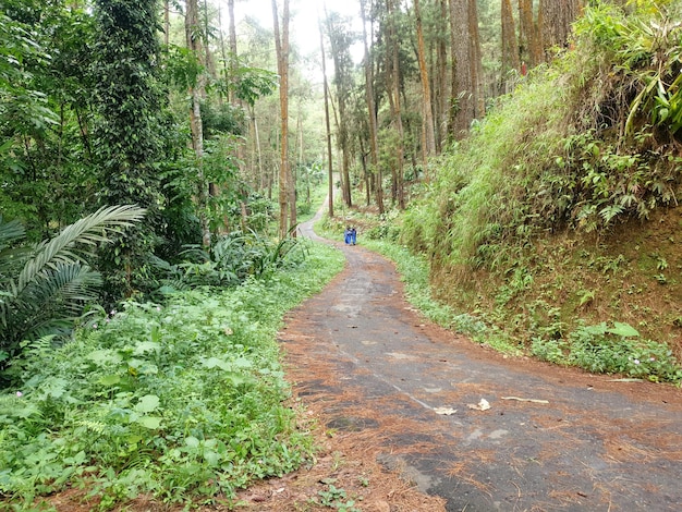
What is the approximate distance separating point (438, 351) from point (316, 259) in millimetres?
8982

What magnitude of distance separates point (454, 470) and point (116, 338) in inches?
144

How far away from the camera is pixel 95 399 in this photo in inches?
129

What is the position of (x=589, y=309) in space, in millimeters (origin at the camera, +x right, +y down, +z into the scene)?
(3206, 694, 5258)

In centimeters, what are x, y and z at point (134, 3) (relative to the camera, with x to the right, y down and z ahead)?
(-370, -452, 732)

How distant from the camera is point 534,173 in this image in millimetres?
6551

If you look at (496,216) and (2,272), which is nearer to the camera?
(2,272)

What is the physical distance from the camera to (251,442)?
9.04 feet

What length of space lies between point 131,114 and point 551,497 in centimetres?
808

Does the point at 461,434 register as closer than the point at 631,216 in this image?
Yes

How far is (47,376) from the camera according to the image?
3.76 m

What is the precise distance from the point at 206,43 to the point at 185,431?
9860mm

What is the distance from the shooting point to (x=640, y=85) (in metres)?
5.45

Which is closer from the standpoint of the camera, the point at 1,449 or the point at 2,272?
the point at 1,449

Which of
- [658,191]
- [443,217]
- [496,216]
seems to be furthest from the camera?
[443,217]

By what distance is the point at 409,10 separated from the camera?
80.4 feet

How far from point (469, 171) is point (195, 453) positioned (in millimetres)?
8441

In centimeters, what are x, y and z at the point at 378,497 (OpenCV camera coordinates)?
(22, 142, 241)

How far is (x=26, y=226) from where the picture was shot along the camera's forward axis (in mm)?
8219

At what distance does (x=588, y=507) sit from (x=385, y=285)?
9038mm

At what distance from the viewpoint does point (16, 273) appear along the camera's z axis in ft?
17.9

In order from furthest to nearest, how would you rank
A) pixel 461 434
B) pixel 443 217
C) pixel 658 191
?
pixel 443 217 > pixel 658 191 > pixel 461 434

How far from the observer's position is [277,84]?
1145 cm
